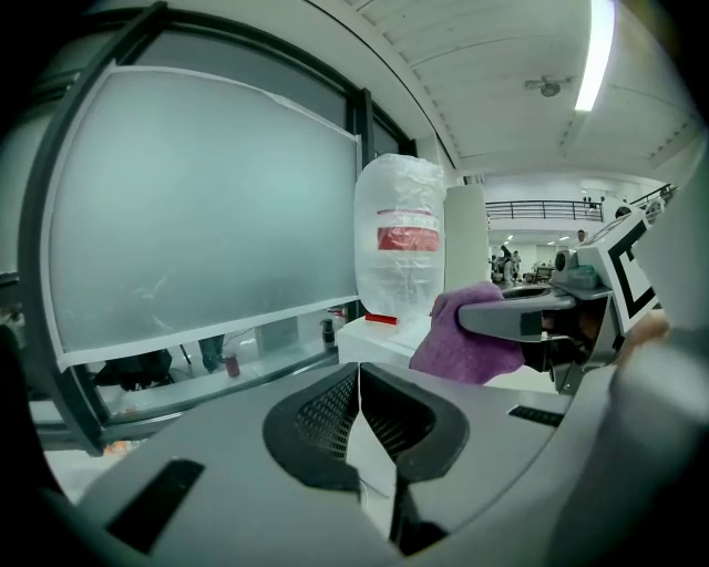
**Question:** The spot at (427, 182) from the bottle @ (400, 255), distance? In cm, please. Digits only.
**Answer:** 19.8

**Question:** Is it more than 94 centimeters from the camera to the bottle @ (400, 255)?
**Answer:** Nope

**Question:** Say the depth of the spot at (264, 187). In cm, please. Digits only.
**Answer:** 65.8

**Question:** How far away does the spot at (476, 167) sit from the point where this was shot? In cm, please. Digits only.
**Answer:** 214.8

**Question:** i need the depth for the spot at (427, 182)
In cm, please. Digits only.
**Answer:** 35.5

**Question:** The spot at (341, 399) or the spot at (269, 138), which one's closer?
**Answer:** spot at (341, 399)

